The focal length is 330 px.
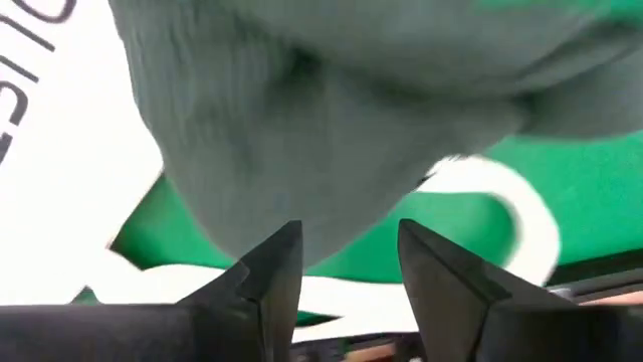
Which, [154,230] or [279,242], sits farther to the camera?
[154,230]

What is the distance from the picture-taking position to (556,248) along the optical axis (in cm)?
21.1

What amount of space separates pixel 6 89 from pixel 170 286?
0.13 metres

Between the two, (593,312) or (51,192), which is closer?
(593,312)

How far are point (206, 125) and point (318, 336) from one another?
0.15 meters

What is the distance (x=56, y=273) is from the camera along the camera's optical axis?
0.19 metres

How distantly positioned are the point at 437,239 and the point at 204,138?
11.7cm

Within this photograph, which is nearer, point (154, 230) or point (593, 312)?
point (593, 312)

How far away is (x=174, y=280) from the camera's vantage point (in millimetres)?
196

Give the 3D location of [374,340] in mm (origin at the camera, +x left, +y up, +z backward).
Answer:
(-35, -106, -217)

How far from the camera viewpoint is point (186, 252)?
199mm

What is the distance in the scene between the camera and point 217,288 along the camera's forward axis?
6.2 centimetres

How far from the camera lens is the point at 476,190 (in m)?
0.19

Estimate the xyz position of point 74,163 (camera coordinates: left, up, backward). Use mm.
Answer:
(131, 10, -171)

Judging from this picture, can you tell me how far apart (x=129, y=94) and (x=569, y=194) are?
0.26 meters

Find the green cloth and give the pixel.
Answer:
[302,151]

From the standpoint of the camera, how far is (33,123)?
0.539 feet

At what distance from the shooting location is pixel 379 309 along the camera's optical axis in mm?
215
